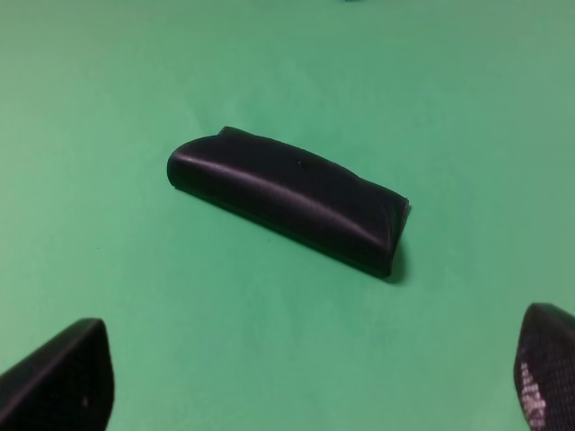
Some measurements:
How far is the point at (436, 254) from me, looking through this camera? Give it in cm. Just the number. 37.5
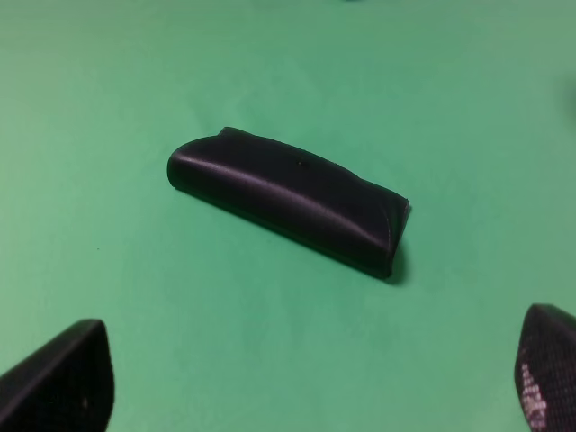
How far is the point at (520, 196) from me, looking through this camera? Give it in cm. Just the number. 40.7
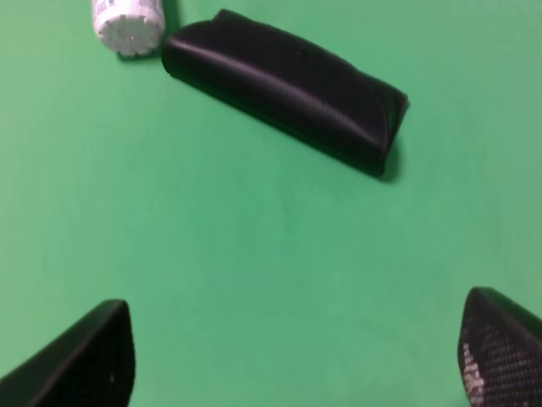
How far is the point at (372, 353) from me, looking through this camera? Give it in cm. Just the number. 30.7
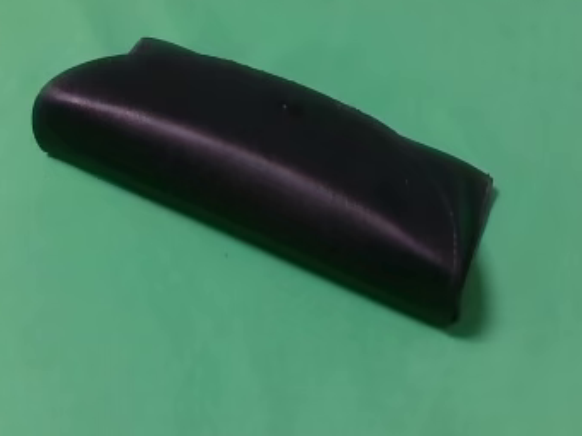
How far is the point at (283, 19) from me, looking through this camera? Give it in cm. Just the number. 44.2
